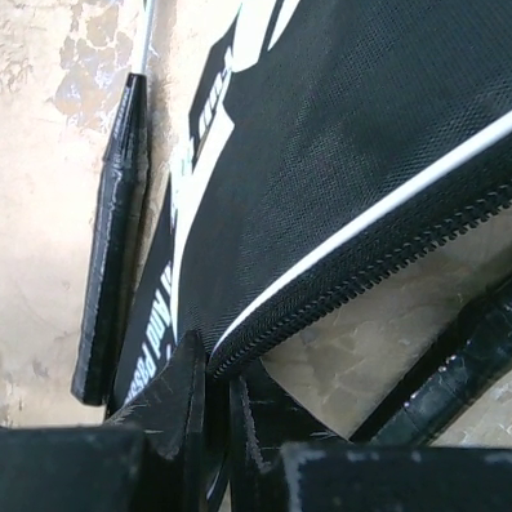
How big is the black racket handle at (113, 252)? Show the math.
True span ~ 20.2 cm
Endpoints: (93, 403), (138, 75)
Span in pixels = sqrt((138 - 93)**2 + (403 - 75)**2) = 331 px
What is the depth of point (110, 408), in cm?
33.7
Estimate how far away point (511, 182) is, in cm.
7.1
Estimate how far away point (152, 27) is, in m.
0.266
